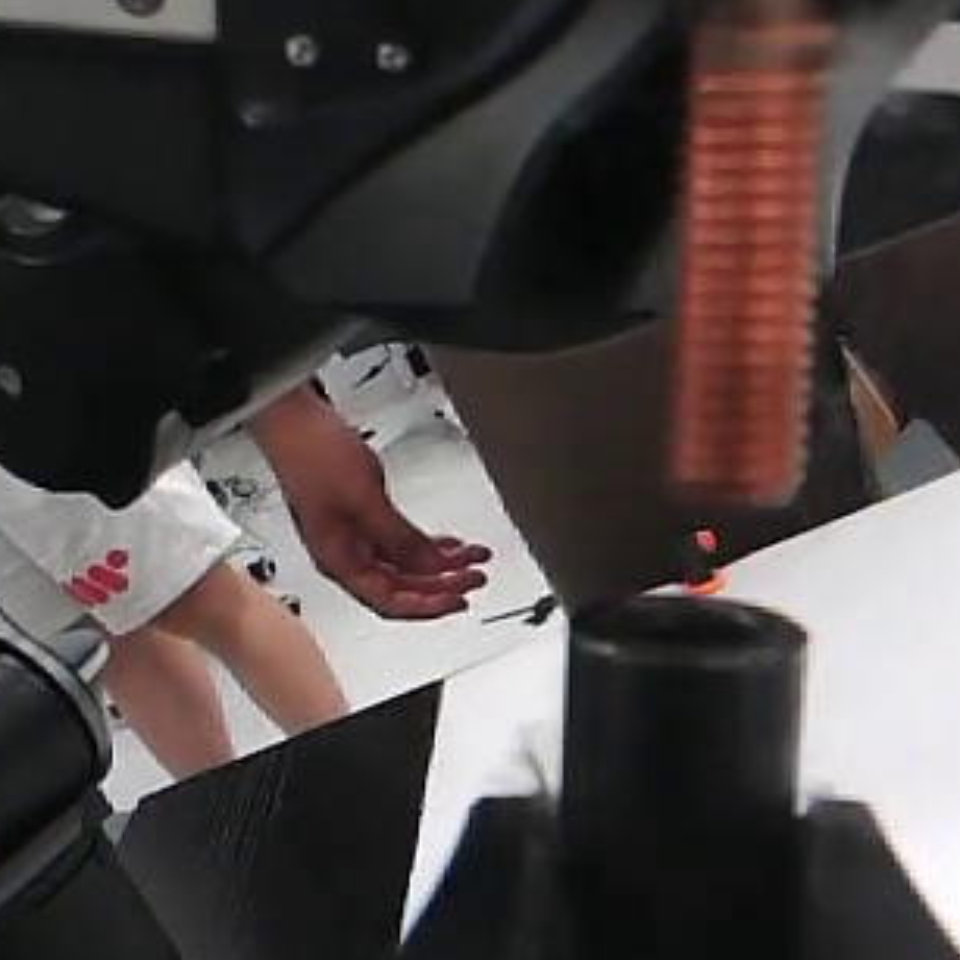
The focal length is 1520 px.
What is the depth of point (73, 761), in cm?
47.1
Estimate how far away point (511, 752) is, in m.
0.630
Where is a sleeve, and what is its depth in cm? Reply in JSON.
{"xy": [673, 758], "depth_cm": 10.7}
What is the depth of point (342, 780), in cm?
66.8
